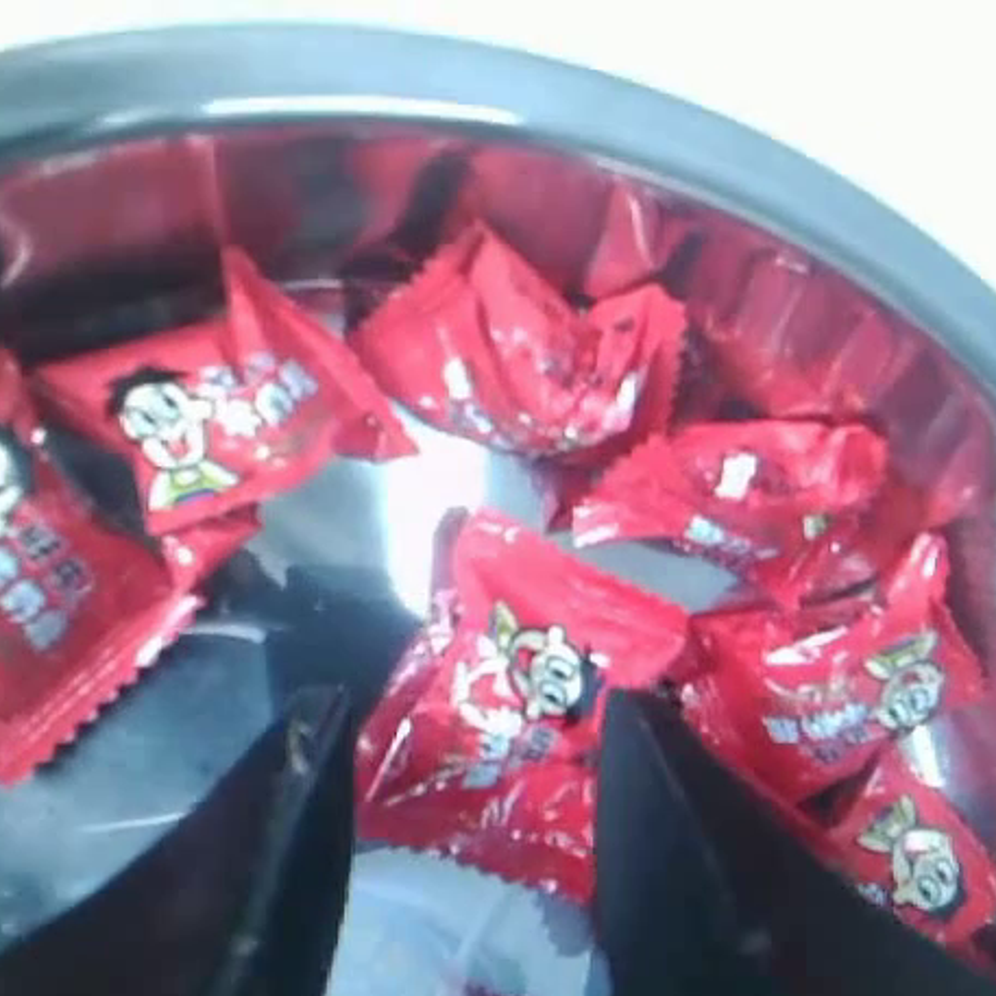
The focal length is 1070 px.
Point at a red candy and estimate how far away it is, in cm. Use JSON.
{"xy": [223, 413], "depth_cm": 11.0}
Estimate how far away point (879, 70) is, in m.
0.16
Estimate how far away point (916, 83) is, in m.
0.17
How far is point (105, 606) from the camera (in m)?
0.11
